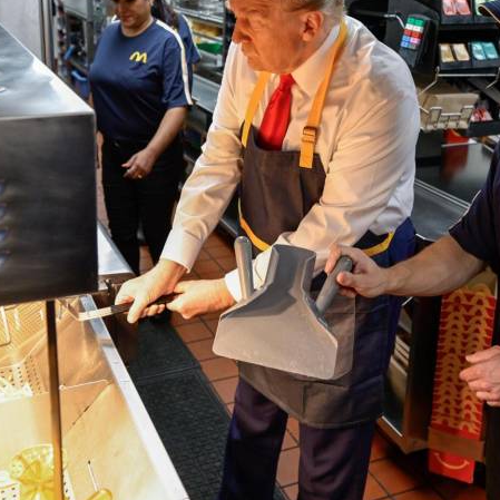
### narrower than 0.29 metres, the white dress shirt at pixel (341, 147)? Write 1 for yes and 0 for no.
0

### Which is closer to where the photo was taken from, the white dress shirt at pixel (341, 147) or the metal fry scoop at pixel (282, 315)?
metal fry scoop

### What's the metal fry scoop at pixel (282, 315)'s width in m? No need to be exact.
0.2

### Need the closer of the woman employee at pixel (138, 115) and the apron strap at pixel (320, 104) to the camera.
apron strap

